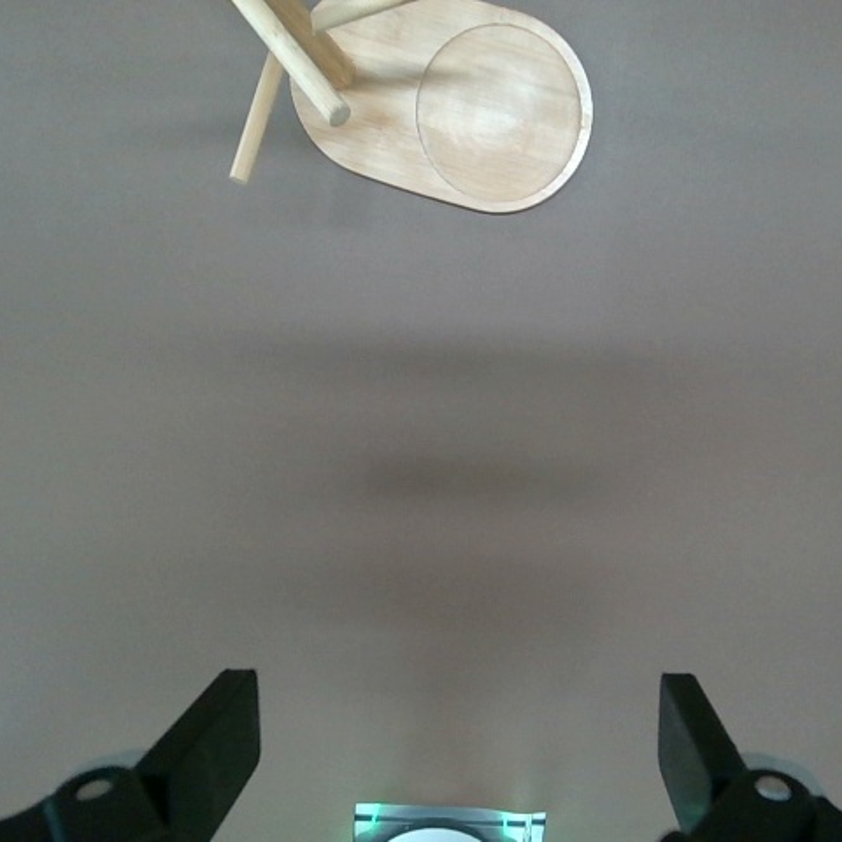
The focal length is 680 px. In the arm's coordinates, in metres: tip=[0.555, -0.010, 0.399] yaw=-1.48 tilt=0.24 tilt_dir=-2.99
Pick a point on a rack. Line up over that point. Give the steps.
Rack: at (467, 113)
Where the gripper would land: (483, 341)
Gap right in the picture ~ -0.007 m
Gap up in the picture ~ 0.168 m
Picture right, in the arm's axes = (cos(yaw), sin(yaw)) = (cos(-1.48), sin(-1.48)) = (0.091, -0.996)
Picture up, in the arm's axes = (-sin(yaw), cos(yaw)) = (0.996, 0.091)
Move = gap right * picture right + gap up * picture up = -0.007 * (0.091, -0.996) + 0.168 * (0.996, 0.091) = (0.167, 0.022) m
New position = tip + move = (0.555, -0.010) + (0.167, 0.022) = (0.722, 0.012) m
Distance to move = sqrt(0.167**2 + 0.022**2) = 0.168 m
Lined up before the move (within 0.02 m)? 0.168 >= 0.02, so no
